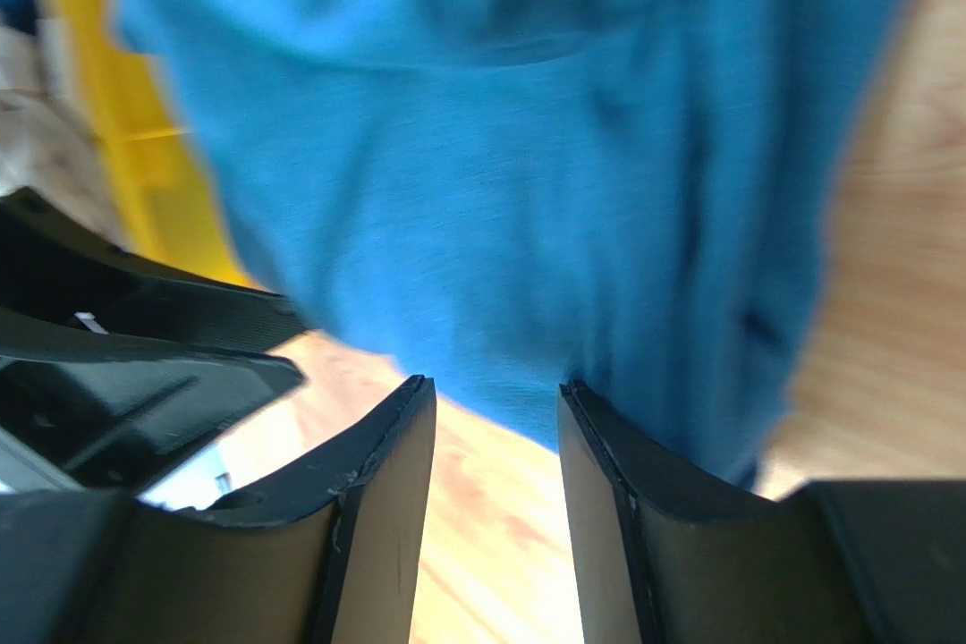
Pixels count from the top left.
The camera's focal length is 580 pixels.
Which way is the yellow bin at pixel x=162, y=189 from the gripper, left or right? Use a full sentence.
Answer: In the photo, the yellow bin is found to the left of the gripper.
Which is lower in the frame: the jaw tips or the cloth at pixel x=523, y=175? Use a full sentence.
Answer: The jaw tips are lower in the frame.
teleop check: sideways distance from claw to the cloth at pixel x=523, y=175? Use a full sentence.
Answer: The side offset from the fingertips to the cloth at pixel x=523, y=175 works out to 0.3 inches to the right.
